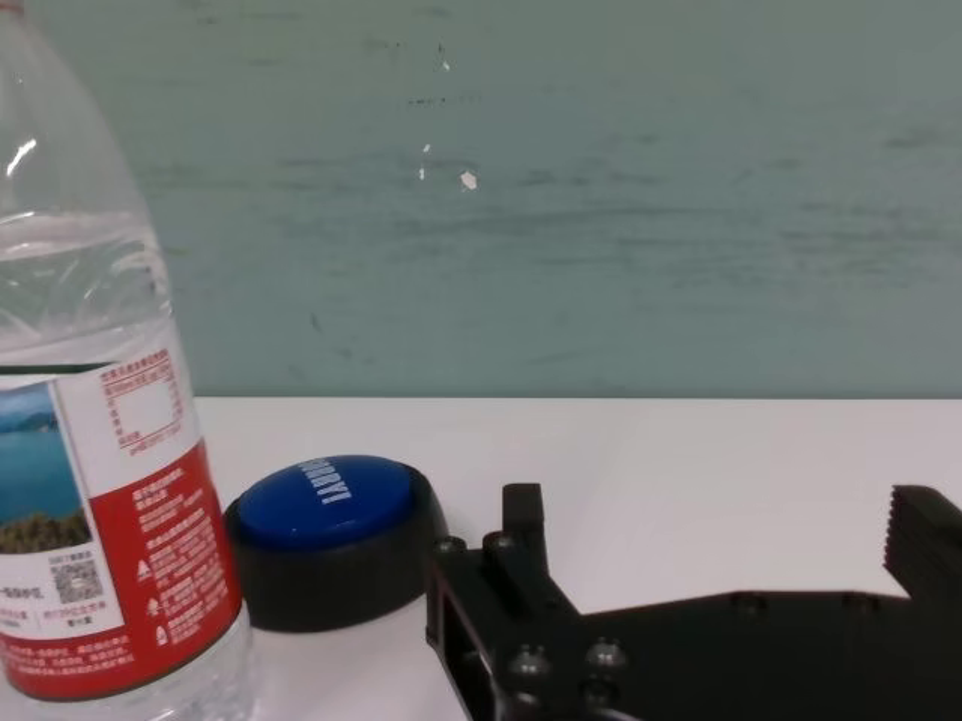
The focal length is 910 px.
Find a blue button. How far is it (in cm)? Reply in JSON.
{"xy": [319, 503], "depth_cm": 32.4}
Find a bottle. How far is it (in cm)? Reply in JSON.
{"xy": [125, 627], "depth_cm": 22.8}
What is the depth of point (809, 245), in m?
0.450
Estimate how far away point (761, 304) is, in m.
0.466
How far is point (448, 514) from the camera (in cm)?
39.4
